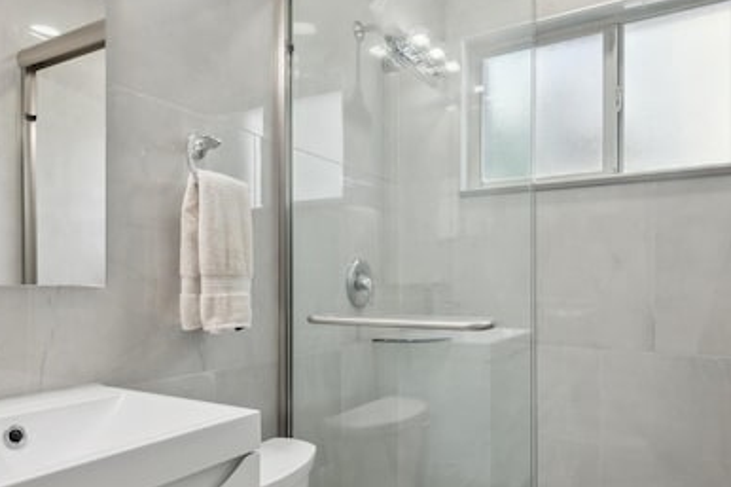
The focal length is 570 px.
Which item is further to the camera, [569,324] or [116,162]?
[569,324]

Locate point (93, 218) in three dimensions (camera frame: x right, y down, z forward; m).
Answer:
(-0.54, -0.05, 1.11)

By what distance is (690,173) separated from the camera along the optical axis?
1.77 m

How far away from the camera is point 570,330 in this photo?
1.89 meters

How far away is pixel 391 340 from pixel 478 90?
652 mm

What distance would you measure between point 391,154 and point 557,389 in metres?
1.00

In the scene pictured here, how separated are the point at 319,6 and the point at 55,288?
3.57 ft

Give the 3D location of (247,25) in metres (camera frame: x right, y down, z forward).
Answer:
(-0.33, -0.59, 1.60)

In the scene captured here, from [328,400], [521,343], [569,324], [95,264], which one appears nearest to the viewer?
[95,264]

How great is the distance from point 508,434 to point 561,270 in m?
0.76

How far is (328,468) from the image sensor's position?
1582mm

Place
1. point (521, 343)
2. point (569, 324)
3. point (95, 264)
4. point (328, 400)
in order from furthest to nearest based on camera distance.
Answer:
point (569, 324)
point (328, 400)
point (521, 343)
point (95, 264)

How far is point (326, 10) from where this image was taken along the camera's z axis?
1674mm

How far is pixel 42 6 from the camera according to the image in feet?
3.42

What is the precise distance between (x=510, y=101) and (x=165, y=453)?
1.07 meters

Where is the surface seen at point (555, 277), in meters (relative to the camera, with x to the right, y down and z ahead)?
(0.63, 0.12, 1.93)

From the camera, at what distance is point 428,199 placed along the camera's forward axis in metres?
1.43

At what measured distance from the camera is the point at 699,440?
1.70 m

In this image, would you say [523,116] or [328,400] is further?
[328,400]

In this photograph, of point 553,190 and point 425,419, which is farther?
point 553,190

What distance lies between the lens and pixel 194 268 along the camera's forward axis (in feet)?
4.16

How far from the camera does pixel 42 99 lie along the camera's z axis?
1.03m

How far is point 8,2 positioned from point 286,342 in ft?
3.37
